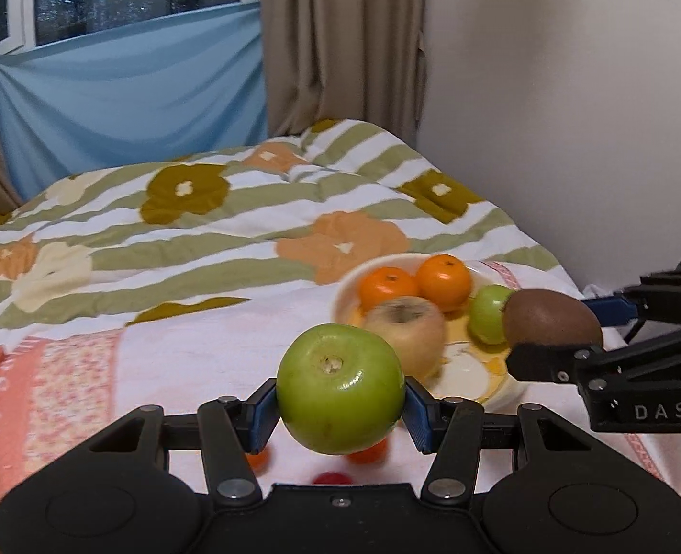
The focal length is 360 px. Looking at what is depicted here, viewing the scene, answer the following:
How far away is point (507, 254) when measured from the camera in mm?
708

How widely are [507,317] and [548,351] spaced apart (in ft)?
0.110

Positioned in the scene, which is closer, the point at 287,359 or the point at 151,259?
the point at 287,359

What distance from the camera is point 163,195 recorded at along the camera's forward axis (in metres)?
0.864

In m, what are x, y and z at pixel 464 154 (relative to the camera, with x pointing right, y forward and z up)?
(0.460, 1.225, 0.463)

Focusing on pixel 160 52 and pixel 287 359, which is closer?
pixel 287 359

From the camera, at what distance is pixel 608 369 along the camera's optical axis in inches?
4.21

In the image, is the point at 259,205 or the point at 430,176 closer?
the point at 259,205

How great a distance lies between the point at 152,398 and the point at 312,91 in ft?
3.706

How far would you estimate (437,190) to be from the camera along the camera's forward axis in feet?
3.101

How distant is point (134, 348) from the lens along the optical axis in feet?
1.020

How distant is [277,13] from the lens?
3.125 feet

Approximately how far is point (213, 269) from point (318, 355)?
1.969 feet

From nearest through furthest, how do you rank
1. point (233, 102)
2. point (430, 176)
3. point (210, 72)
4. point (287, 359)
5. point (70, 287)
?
1. point (287, 359)
2. point (70, 287)
3. point (430, 176)
4. point (210, 72)
5. point (233, 102)

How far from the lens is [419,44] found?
1.185 metres

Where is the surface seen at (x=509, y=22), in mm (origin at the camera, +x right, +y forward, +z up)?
(515, 807, 805)

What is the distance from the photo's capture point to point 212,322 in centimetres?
34.6

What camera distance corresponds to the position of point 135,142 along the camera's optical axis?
1201mm

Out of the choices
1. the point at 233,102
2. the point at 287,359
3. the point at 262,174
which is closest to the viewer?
the point at 287,359

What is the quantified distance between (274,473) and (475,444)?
0.665 ft

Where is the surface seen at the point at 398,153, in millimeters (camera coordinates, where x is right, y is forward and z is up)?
(180, 1071, 390)

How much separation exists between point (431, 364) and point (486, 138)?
1.087 metres

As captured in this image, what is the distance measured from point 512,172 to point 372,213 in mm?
555
